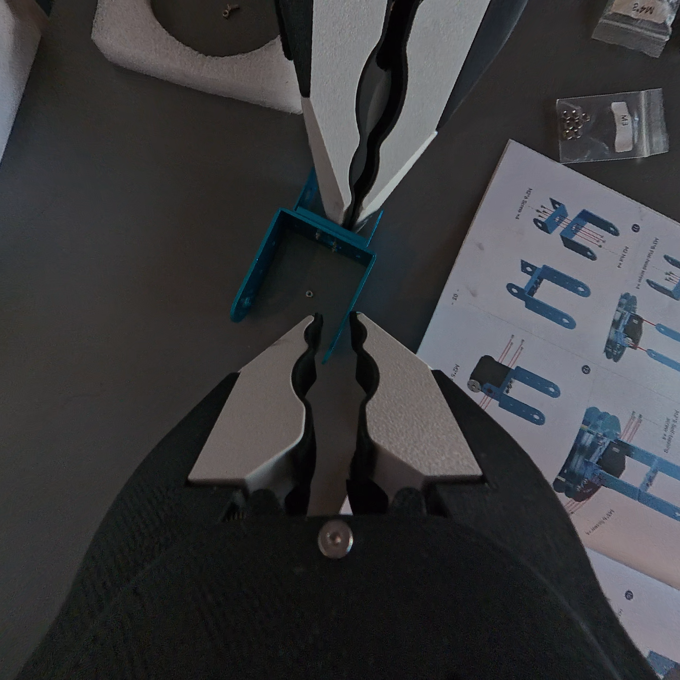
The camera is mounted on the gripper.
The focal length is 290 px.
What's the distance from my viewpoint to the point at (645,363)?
6.7 inches
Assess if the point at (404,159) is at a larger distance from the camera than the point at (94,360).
no
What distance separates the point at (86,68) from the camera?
6.5 inches
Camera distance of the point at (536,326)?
6.6 inches
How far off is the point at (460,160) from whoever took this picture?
6.8 inches
